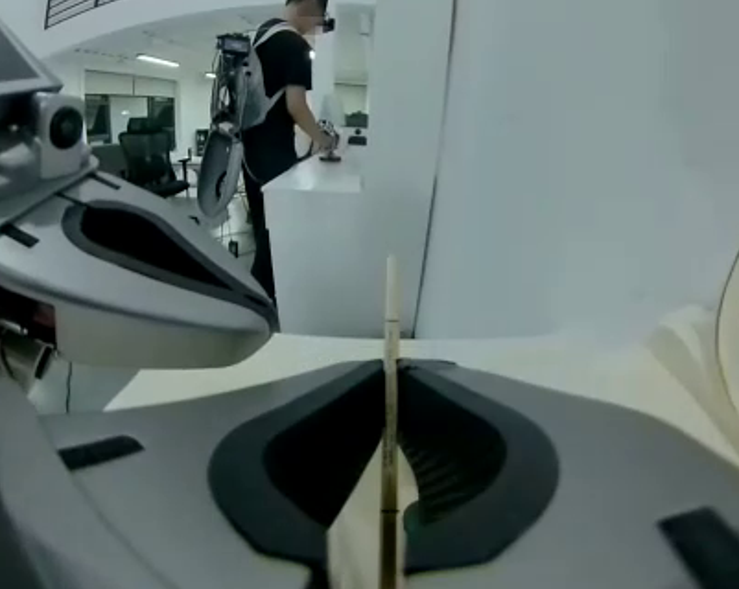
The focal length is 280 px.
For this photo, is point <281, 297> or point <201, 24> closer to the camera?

Point <281, 297>

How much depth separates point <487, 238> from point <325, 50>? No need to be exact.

1.7 metres

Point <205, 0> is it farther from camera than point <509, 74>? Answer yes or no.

Yes

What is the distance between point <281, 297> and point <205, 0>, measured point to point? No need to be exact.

3.7 metres

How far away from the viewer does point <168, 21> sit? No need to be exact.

2.0 metres

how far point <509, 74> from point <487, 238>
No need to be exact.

0.3 metres

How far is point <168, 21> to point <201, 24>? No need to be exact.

0.5 metres

